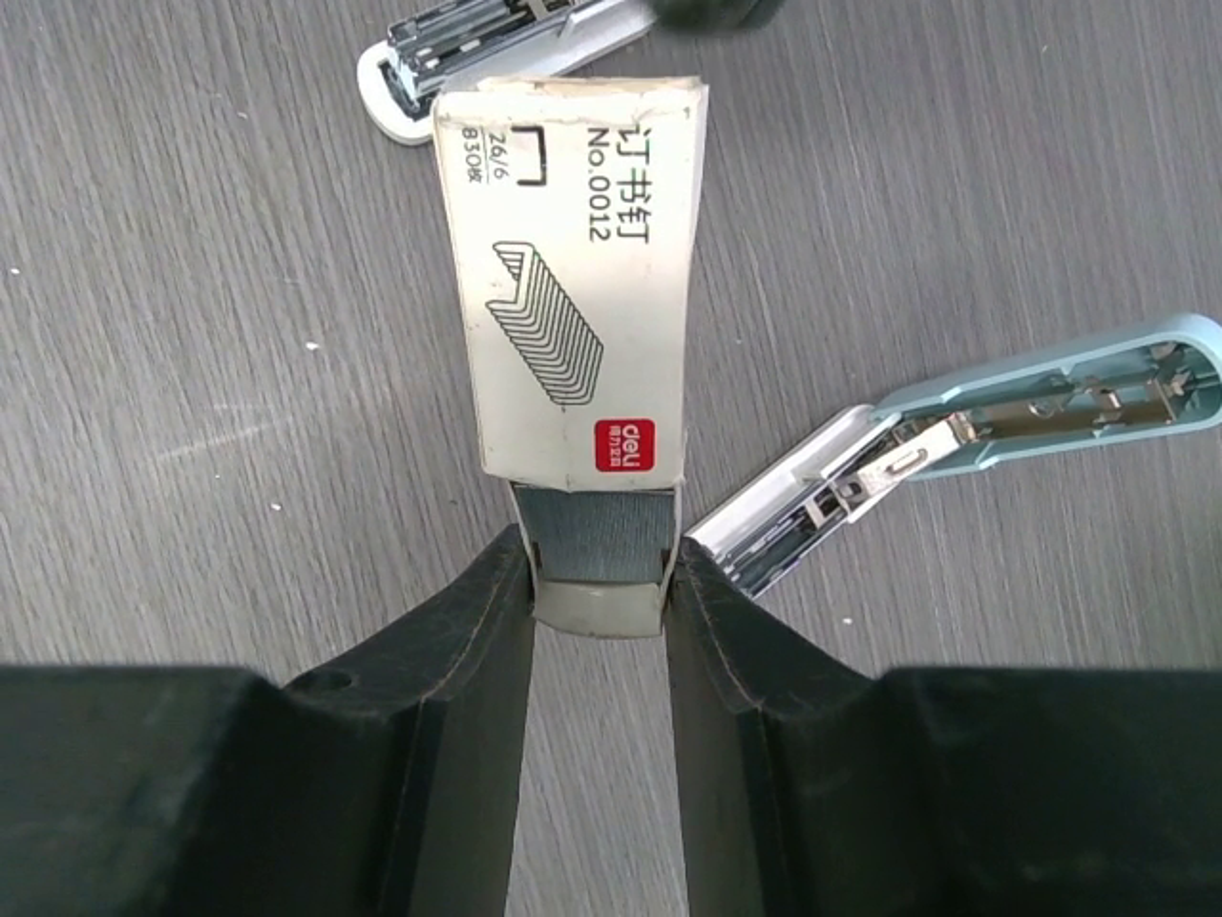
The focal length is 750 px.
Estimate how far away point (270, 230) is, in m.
0.221
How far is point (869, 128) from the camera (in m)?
0.283
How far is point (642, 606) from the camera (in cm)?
12.5
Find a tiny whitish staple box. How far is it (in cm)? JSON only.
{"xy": [569, 176], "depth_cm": 8.9}
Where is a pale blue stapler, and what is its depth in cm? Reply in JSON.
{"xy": [1135, 383], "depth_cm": 19.3}
